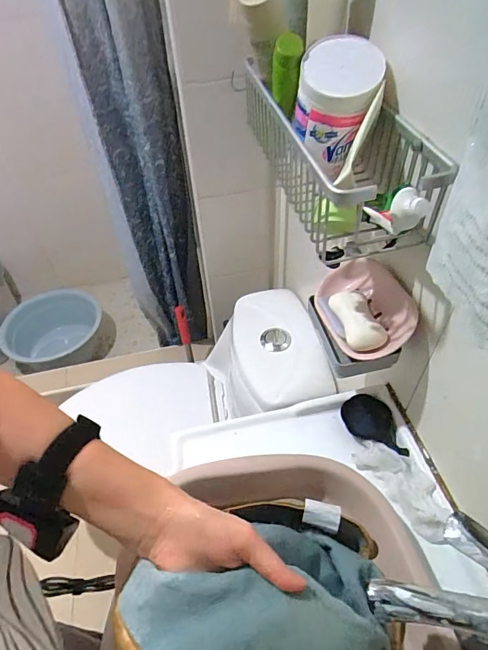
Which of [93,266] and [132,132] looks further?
[93,266]

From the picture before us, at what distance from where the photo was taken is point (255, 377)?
3.064 feet

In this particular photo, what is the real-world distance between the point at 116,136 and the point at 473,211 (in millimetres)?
892

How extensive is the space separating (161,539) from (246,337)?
0.688 metres

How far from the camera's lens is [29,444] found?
31.5 centimetres

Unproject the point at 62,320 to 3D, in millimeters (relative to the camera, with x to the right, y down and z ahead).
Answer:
(-847, -20, 1963)

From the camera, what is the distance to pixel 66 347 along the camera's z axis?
1.948 meters

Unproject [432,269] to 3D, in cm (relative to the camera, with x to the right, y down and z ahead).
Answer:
(17.3, -5.1, 38.7)

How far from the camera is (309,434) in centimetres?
58.9

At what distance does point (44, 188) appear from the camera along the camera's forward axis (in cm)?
200.8

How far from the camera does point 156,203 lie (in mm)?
1087

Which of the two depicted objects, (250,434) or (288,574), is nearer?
(288,574)

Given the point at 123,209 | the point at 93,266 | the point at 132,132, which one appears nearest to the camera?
the point at 132,132

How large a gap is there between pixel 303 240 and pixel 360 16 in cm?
65.0

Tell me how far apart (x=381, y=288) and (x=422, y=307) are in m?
0.072

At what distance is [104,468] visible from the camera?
13.10 inches

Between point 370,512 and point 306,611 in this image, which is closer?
point 306,611

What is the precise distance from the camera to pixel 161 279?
1310mm

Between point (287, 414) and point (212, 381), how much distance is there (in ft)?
2.036

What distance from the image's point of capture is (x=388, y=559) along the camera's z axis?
0.473 meters

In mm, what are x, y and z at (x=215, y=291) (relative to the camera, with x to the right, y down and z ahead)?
(-94, -111, 1396)

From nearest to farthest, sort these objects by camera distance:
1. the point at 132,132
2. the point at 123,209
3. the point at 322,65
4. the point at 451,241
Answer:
the point at 451,241, the point at 322,65, the point at 132,132, the point at 123,209

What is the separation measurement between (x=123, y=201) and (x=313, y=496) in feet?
2.983
